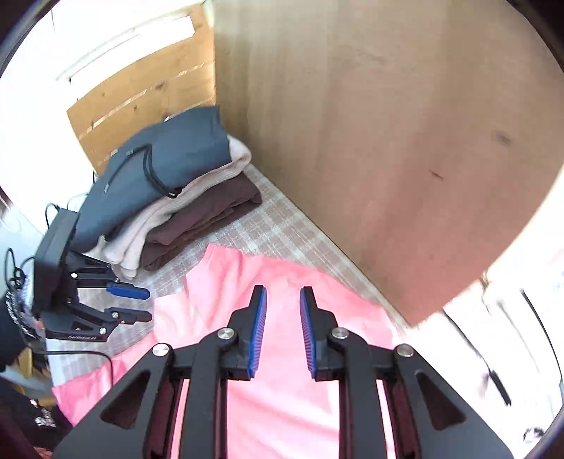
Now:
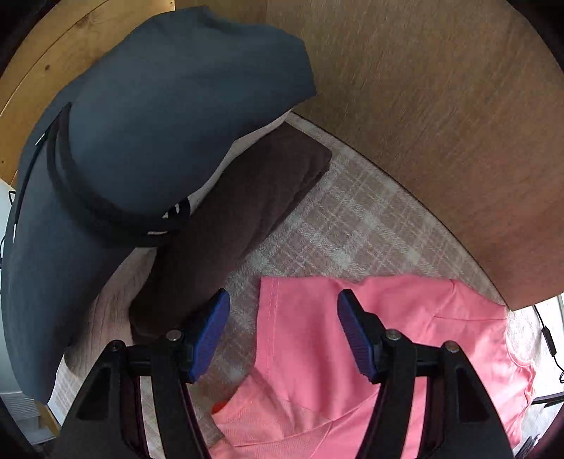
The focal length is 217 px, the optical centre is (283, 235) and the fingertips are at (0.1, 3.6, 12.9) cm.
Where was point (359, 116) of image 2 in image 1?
[288, 172]
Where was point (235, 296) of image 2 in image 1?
[196, 252]
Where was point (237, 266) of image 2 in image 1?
[202, 238]
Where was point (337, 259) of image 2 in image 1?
[249, 245]
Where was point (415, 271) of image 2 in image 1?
[295, 261]
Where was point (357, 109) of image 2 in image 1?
[288, 169]
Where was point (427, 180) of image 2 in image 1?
[321, 212]
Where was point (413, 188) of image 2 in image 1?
[313, 216]
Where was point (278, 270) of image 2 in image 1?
[219, 244]
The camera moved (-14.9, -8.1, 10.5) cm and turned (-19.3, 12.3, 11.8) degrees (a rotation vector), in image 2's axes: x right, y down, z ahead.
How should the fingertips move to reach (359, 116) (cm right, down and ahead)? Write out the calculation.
In image 1: (288, 172)
Lens distortion: too large to triangulate
Depth ≈ 14.5 cm
Right of the camera ≈ 6.1 cm
Down from the camera ≈ -9.4 cm
From the fingertips = (right, down, depth) − fingertips = (6.1, -9.4, 14.5) − (0.1, 3.6, 12.9) = (6.0, -13.0, 1.6) cm
Between the fingers? no
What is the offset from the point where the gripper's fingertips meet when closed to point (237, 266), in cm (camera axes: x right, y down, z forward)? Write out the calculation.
In image 1: (202, 238)
Lens distortion: small
Corrected for the turn = (202, 238) rotated by (19.3, -12.3, -11.8) degrees = (133, 184)
Shift in x = 133 − 237 = -104 px
Pixels from centre = 133 − 283 = -150 px
Depth = (focal length × move right − pixels from centre × move ahead) / shift = (217 × (-14.9) − (-150) × 10.5) / (-104) = (-3233.3 − (-1575)) / (-104) = -1658.3 / (-104) = 15.9 cm
Right of the camera = (x − centre x) × depth / focal length = (237 − 283) × 15.9 / 217 = -3.4 cm
Down from the camera = (y − centre y) × depth / focal length = (266 − 235) × 15.9 / 217 = 2.3 cm
From the fingertips = (right, down, depth) − fingertips = (-3.4, 2.3, 15.9) − (0.1, 3.6, 12.9) = (-3.5, -1.3, 3.0) cm
Between the fingers? no
